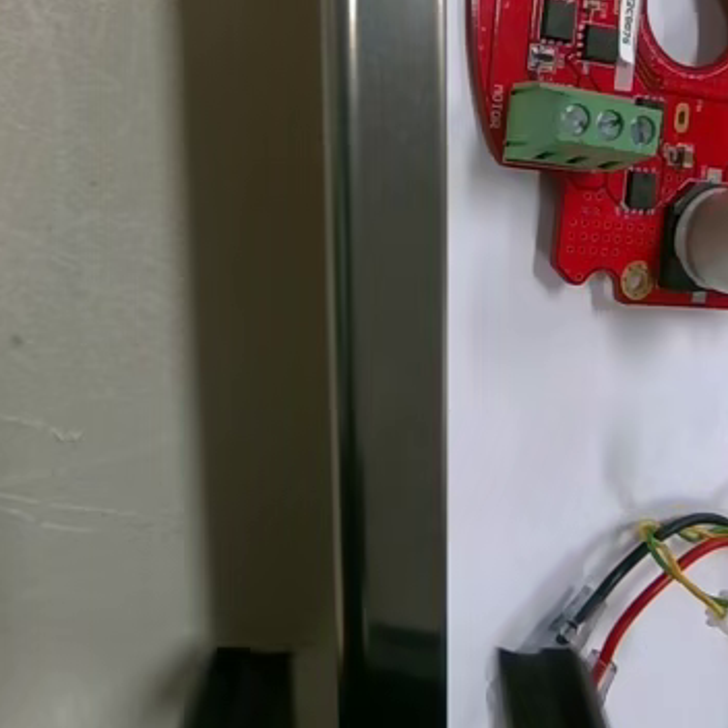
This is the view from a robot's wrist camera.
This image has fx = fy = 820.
**From where this photo was taken, how far away is the red circuit board at x=724, y=127? Roughly is fine.**
Approx. 13 cm

**Next: overall length of the green connector at x=538, y=123. Roughly is fine.**
Approx. 2 cm

